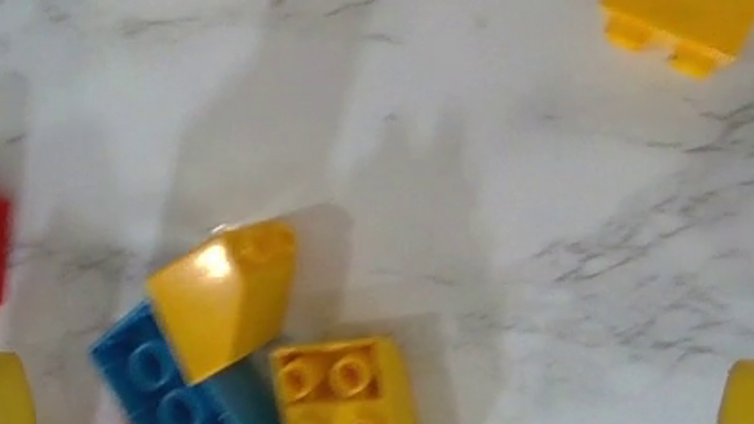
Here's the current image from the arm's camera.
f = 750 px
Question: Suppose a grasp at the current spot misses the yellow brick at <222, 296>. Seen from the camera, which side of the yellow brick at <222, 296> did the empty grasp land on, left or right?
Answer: Right.

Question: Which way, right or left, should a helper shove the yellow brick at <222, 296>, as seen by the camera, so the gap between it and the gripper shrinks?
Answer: Right.

